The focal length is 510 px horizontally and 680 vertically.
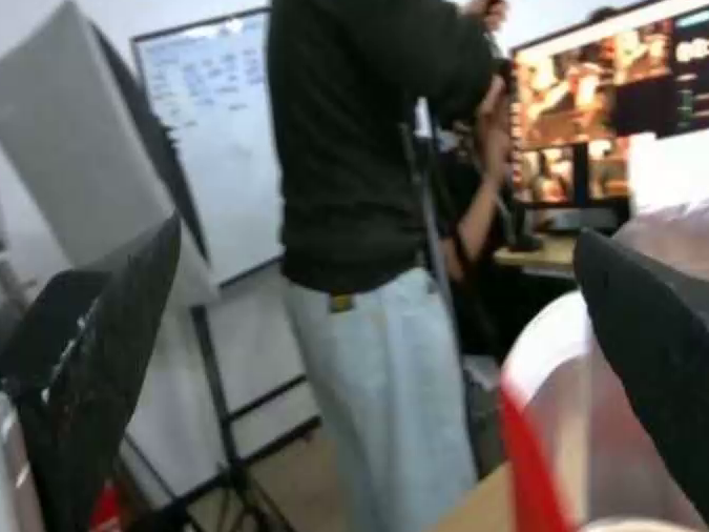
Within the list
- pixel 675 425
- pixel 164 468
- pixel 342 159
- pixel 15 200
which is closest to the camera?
pixel 675 425

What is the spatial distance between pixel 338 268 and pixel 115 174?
0.704 m

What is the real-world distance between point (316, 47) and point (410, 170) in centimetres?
25.8

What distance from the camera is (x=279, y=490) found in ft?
8.046

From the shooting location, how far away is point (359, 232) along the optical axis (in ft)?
3.215

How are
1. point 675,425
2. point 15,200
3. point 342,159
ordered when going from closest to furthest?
point 675,425
point 342,159
point 15,200

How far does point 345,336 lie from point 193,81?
1616 millimetres

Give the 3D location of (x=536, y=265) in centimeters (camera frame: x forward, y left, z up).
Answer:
(156.1, -54.4, 0.2)

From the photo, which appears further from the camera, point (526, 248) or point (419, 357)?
point (526, 248)

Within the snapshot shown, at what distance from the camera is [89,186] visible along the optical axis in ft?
4.423

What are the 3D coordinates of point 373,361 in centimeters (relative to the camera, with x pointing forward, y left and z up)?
(101.7, -3.6, -14.0)

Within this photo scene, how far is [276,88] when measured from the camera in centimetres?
103.1

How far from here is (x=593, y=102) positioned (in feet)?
4.599

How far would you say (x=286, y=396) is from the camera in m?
2.706

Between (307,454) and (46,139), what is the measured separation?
1.796 metres

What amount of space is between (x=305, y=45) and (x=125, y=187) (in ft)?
2.154

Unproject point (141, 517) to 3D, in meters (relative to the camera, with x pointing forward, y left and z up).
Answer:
(2.253, 0.950, -0.839)

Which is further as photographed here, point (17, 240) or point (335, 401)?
point (17, 240)

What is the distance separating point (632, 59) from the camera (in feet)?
4.250

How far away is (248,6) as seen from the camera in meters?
2.508

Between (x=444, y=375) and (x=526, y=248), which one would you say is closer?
(x=444, y=375)

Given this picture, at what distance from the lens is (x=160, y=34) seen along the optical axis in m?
2.197

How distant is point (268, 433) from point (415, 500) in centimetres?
173.3
